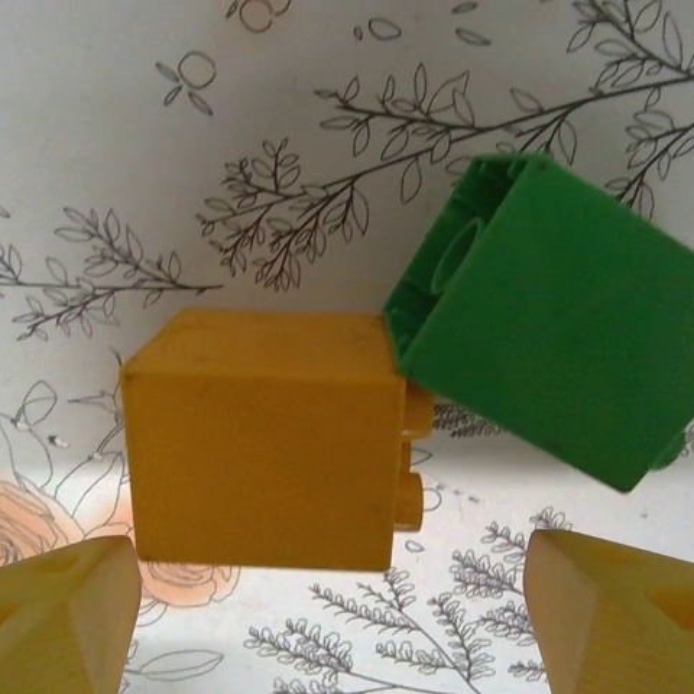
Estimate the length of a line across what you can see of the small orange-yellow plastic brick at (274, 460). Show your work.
Real size ≈ 4.2 cm
Endpoints: (270, 565), (280, 312)
Apparent size = √((280 − 270)² + (565 − 312)²) = 253 px
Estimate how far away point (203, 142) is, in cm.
9.5
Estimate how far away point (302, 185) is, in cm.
9.7
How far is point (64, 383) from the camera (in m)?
0.109
